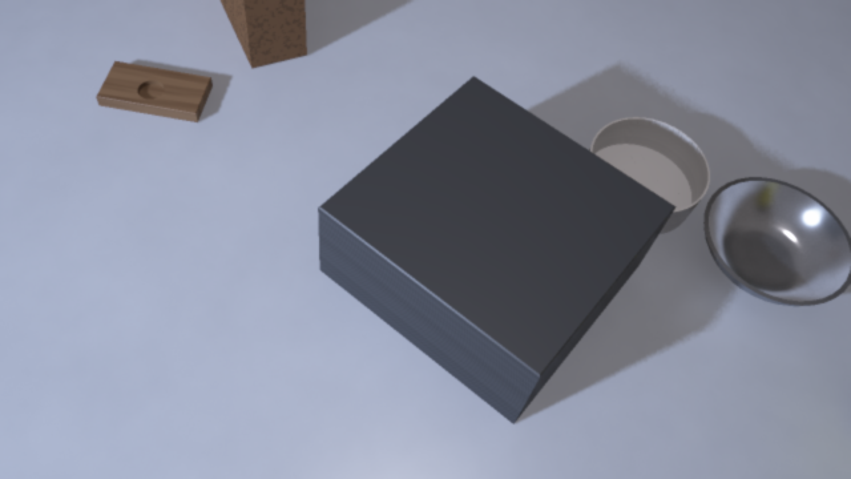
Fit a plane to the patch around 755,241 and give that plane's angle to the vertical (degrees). 90
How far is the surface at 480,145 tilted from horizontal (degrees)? 0
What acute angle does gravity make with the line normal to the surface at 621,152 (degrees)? 0
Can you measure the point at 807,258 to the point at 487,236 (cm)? 22.6
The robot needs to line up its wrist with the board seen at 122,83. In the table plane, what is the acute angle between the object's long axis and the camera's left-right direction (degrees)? 8
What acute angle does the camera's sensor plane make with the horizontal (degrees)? 34
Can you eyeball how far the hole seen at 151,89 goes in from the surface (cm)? 0.4
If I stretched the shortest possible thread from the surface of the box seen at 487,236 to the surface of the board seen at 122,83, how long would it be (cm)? 13.6
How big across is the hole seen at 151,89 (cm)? 1.7
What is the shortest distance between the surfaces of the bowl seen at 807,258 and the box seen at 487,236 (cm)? 3.5
